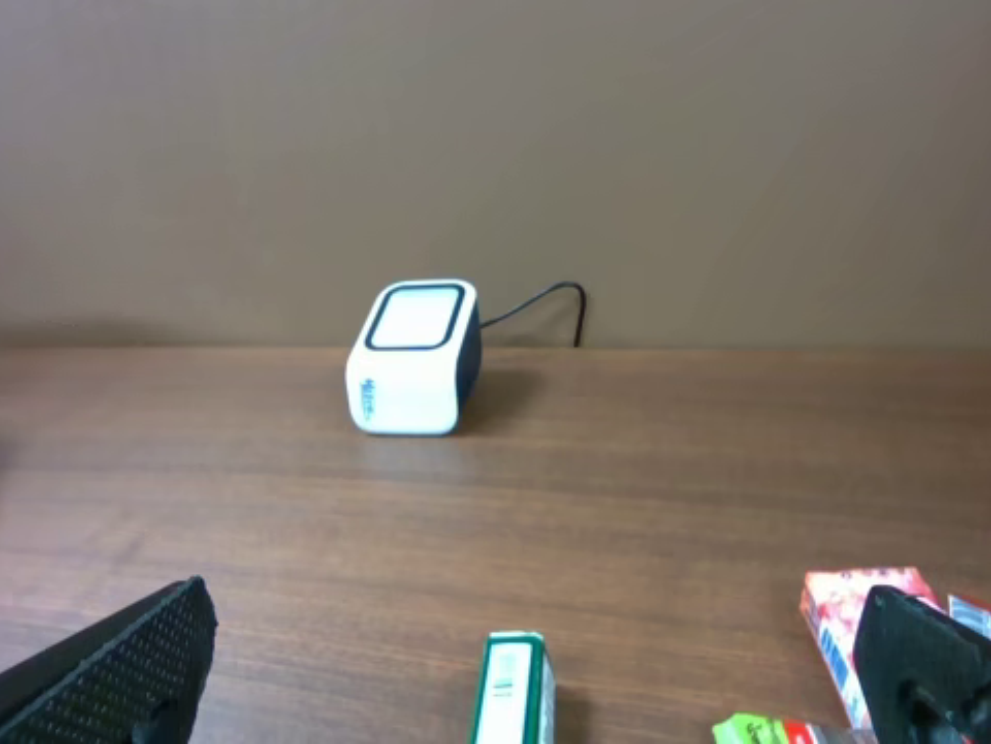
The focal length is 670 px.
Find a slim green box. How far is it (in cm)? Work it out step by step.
Pixel: (515, 689)
Opposite edges: (480, 687), (554, 687)
Size in the image = 554 - 480 = 74 px
Real size: about 3.0 cm
Distance = focal length * real size / size in the image = 670 * 3.0 / 74 = 27.2 cm
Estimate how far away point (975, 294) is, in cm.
55.3
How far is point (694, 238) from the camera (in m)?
0.582
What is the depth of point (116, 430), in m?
0.578
